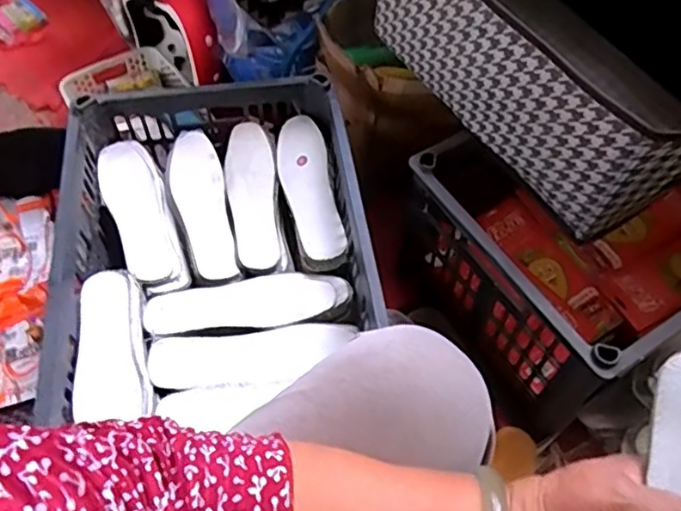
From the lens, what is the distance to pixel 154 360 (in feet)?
2.302

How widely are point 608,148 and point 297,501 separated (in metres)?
0.456

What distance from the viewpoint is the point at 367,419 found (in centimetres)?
37.4

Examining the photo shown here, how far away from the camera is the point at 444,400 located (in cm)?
38.3

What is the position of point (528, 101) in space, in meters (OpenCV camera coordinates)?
(0.197, -0.162, 0.647)

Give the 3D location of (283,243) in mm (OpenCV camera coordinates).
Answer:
(-74, -16, 801)

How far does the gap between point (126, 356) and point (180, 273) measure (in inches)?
5.05

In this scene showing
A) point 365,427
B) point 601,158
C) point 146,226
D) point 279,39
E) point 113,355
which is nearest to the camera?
point 365,427

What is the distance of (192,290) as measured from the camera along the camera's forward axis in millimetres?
751

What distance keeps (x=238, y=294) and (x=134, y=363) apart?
0.468ft

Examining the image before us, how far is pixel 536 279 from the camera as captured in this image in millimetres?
896

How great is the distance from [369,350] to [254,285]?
36.8 centimetres

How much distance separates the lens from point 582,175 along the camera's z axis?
64.3 cm

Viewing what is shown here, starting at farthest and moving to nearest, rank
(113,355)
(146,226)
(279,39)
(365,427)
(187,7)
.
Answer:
1. (187,7)
2. (279,39)
3. (146,226)
4. (113,355)
5. (365,427)

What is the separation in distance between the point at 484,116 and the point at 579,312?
324mm

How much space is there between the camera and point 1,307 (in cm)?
88.5

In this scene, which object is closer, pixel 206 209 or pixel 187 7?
pixel 206 209

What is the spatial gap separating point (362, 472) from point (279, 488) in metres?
0.047

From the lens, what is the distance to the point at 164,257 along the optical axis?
0.768 m

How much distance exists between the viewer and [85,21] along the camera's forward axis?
51.94 inches

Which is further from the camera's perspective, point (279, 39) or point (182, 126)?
point (279, 39)

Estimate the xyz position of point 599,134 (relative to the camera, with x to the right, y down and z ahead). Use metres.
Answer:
(0.249, -0.116, 0.593)

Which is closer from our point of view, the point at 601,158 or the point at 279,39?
the point at 601,158
